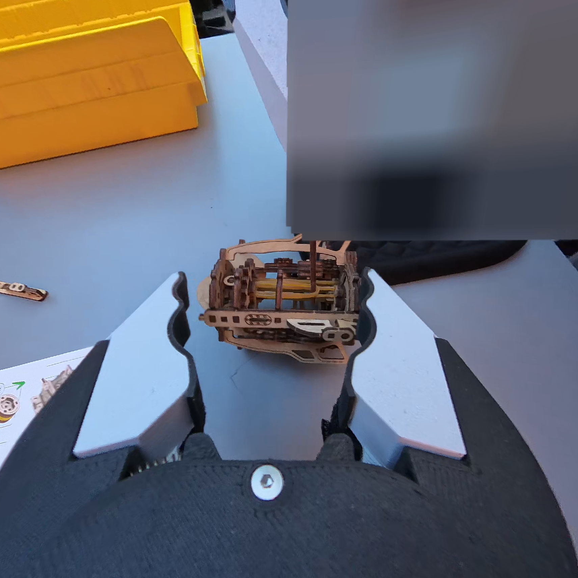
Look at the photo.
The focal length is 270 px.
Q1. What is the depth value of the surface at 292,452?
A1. 167 mm.

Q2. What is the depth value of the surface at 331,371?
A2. 189 mm.

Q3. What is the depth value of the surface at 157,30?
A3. 234 mm.

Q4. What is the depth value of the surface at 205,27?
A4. 1669 mm.

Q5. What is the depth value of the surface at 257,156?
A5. 298 mm.

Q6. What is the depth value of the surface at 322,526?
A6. 44 mm.

